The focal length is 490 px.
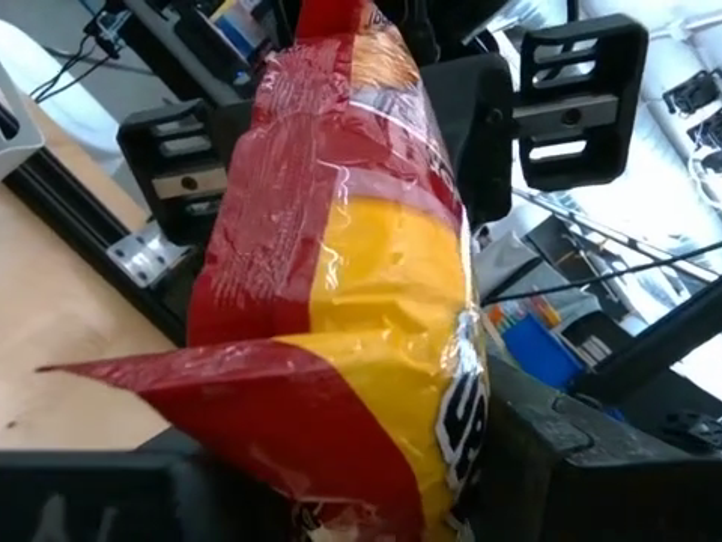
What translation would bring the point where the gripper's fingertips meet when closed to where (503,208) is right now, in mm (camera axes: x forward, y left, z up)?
(74, -50, 43)

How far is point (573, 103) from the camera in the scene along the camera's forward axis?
179 millimetres

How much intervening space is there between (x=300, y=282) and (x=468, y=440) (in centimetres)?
3.3

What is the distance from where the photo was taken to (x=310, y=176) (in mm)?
75

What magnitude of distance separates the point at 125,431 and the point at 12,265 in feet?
0.512

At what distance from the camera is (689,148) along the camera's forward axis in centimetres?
358.7

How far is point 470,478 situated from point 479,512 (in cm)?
1.4

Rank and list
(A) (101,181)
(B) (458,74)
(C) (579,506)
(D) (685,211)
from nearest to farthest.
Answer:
(C) (579,506) < (B) (458,74) < (A) (101,181) < (D) (685,211)

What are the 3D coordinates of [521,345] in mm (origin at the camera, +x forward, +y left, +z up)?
(2583, -825, -387)

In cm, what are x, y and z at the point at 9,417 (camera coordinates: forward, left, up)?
(27.6, 21.2, -8.8)

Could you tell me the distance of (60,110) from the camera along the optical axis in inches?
42.05

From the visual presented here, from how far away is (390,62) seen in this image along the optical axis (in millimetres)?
95

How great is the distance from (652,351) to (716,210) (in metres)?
3.926

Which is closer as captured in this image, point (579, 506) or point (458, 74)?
point (579, 506)

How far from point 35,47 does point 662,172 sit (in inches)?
159.30

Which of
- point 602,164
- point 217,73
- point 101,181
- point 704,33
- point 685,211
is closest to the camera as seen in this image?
point 602,164

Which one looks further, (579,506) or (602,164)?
(602,164)

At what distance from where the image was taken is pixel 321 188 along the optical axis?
0.240 feet

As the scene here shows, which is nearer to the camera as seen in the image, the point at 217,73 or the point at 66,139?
the point at 66,139

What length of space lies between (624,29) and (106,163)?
1.244 metres

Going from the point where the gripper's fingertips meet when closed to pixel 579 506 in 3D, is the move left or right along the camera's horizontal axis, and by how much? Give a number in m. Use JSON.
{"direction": "right", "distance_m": 0.022}

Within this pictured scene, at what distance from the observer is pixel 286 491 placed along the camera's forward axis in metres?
0.062

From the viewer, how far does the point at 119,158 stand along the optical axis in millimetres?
1191

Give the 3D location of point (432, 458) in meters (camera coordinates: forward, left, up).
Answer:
(0.064, -0.009, -0.024)

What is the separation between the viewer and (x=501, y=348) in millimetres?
2691

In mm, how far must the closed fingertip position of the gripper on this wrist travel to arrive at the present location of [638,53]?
140

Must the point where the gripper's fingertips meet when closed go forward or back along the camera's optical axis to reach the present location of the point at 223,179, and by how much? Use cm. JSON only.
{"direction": "forward", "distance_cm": 8.1}
